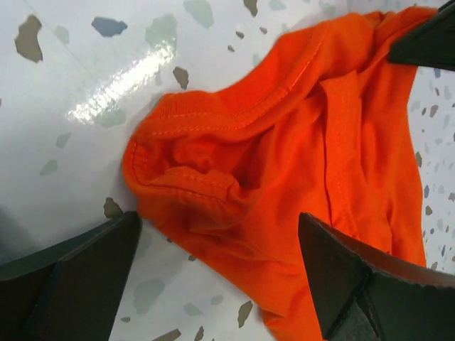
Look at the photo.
Prompt: What side-to-side motion aligns the claw with the orange-red t-shirt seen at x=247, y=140? Roughly is fine. Tell me briefly.
Response: Close to 18 millimeters right.

Prompt: Tell me how much farther the gripper must advance to line up with the orange-red t-shirt. Roughly is fine. Tell me briefly.
Response: About 48 millimeters, forward only.

